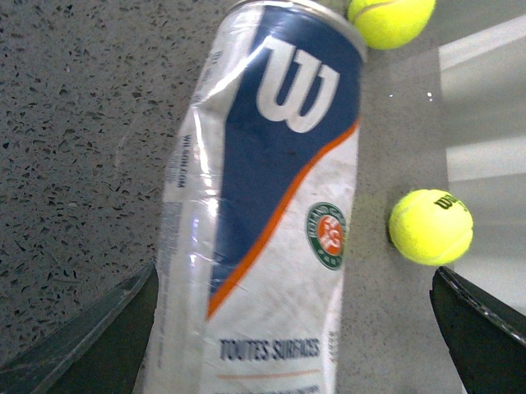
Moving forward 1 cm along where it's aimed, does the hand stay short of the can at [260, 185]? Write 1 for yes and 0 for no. 1
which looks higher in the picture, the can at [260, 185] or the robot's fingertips the can at [260, 185]
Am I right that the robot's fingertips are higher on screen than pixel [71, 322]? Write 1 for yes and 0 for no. 1
